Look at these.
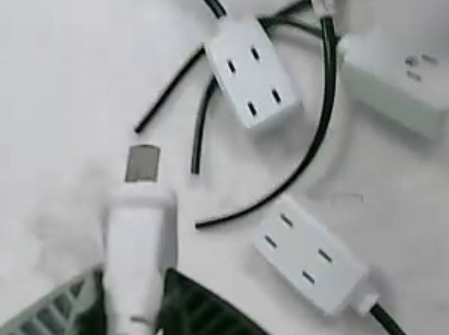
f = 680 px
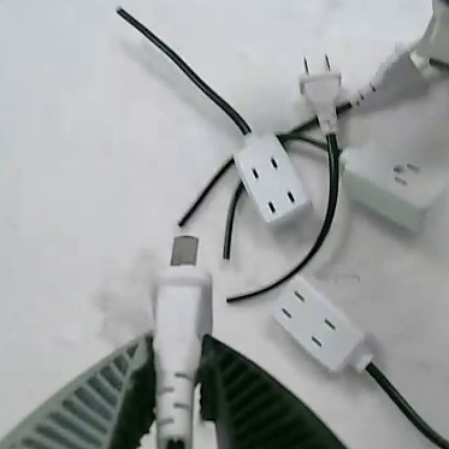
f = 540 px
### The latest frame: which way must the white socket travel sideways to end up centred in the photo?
left

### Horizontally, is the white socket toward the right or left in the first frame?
right

